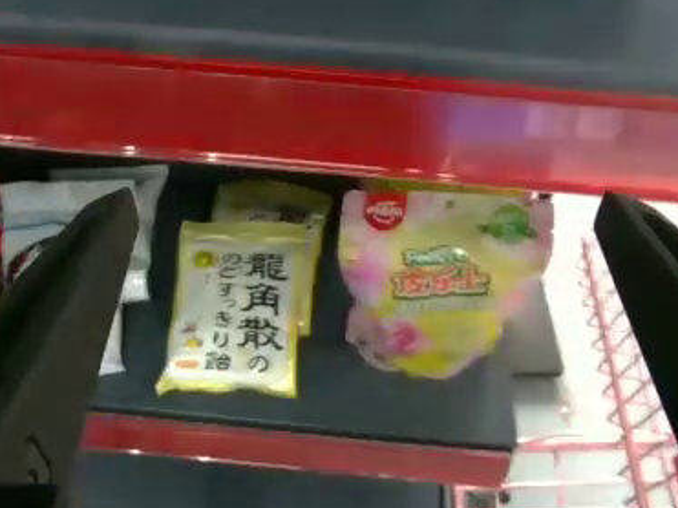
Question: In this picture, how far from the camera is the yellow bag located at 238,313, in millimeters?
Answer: 603 mm.

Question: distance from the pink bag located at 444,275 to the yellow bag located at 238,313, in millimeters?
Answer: 218 mm.

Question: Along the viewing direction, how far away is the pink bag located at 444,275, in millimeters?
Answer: 509 mm.

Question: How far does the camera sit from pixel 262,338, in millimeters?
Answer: 595 mm.

